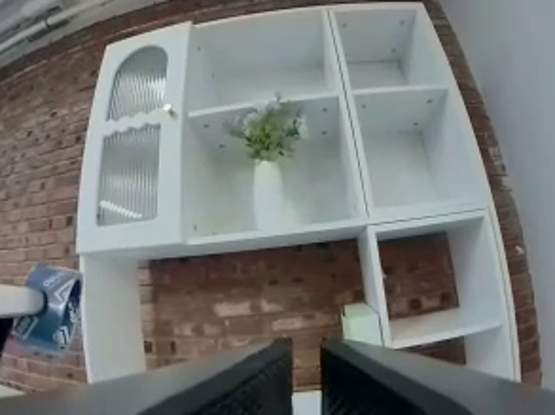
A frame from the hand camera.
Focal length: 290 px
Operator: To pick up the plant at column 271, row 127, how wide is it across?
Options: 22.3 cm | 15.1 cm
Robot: 15.1 cm
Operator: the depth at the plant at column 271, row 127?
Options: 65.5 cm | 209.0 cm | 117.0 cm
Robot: 65.5 cm
